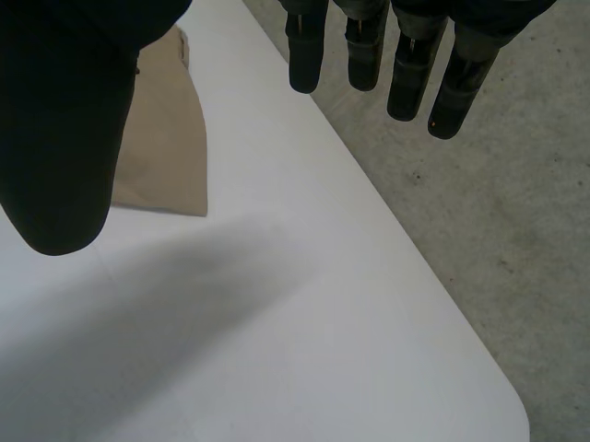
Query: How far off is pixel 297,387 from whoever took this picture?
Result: About 30.6 cm from the camera.
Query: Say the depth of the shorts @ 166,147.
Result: I'd say 34.2 cm.
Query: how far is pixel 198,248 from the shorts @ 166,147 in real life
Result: About 10.3 cm, straight-line.
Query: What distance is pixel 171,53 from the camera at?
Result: I'd say 42.0 cm.
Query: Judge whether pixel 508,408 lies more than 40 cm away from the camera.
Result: yes
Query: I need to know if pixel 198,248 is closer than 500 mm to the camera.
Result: yes
